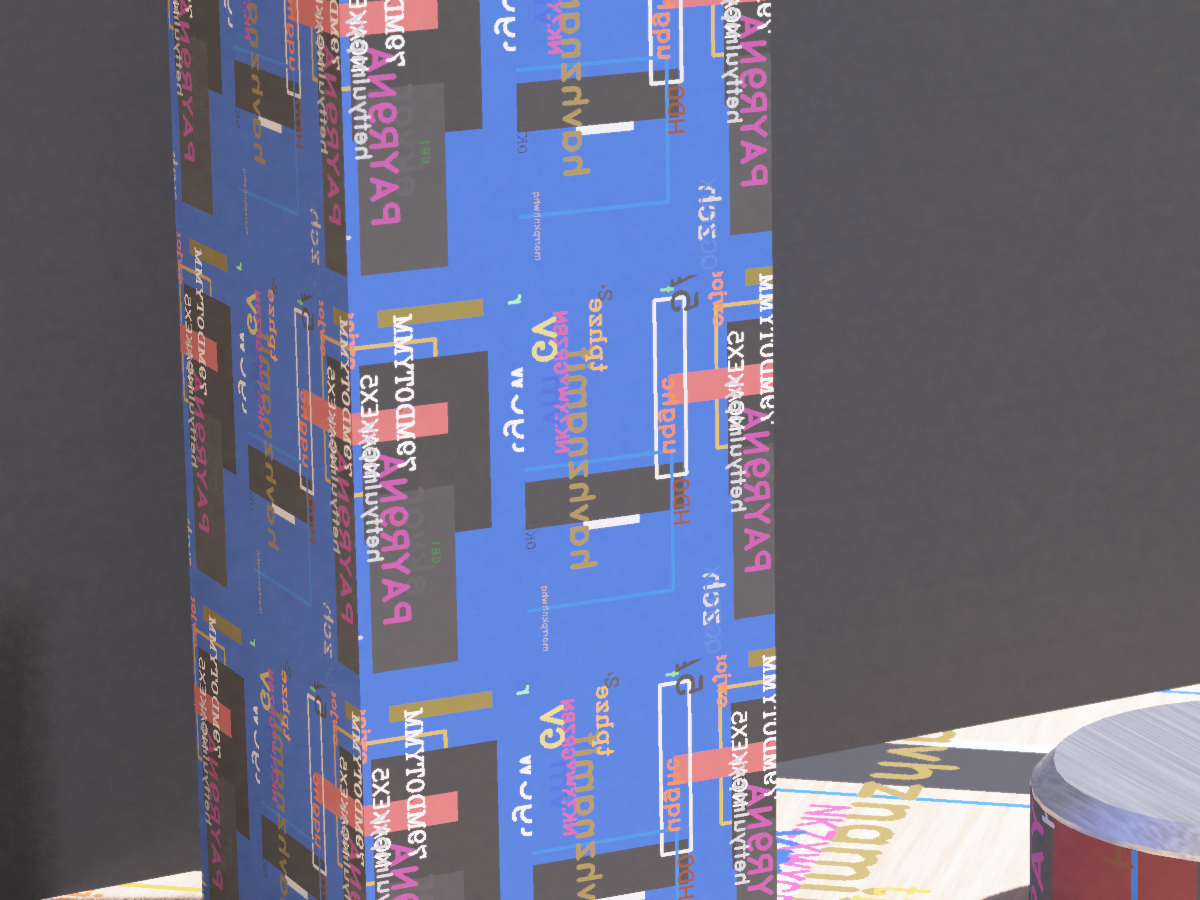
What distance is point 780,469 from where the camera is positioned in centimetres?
90.3

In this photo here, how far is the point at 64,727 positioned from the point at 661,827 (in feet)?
0.454

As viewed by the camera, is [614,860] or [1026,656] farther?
[1026,656]

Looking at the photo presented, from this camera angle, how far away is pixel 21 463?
2.704 ft

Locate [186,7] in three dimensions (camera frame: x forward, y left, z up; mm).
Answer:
(762, 70, 74)

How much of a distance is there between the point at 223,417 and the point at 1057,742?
0.765 ft

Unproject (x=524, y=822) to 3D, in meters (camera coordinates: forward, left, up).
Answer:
(0.744, 0.012, -0.061)

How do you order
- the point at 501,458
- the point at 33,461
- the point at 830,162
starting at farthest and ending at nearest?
the point at 830,162, the point at 33,461, the point at 501,458

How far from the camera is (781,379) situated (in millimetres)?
899

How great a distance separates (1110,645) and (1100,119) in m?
0.112

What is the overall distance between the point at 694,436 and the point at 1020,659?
0.710 feet

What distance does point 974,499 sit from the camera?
36.52 inches

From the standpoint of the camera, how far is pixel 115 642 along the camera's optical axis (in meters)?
0.841

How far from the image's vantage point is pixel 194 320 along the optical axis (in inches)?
30.56

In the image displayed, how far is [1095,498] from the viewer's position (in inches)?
37.10

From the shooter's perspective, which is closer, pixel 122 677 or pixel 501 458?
pixel 501 458

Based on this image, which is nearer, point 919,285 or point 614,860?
point 614,860

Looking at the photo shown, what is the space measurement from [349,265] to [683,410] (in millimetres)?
65

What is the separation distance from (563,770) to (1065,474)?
0.732ft

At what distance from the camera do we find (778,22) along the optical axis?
0.882 meters

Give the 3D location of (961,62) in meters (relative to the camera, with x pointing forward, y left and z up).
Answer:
(0.904, -0.072, 0.077)

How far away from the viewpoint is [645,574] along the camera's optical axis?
74.4 cm

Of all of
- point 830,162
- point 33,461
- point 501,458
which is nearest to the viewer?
point 501,458
